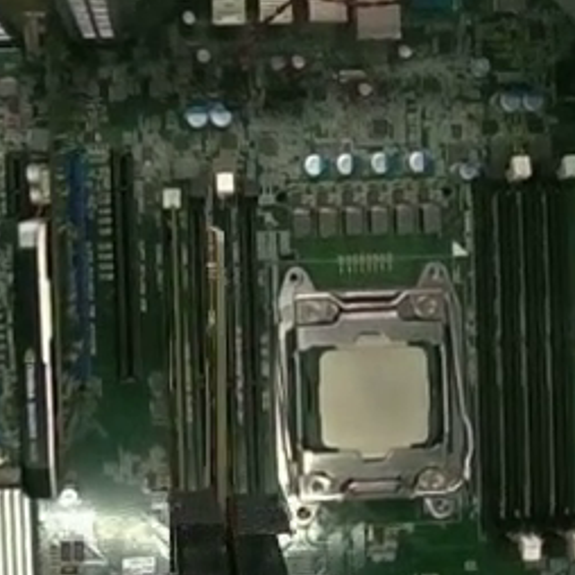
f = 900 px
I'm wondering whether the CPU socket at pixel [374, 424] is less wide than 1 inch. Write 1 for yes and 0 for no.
0
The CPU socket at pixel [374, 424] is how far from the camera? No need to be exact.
14 inches
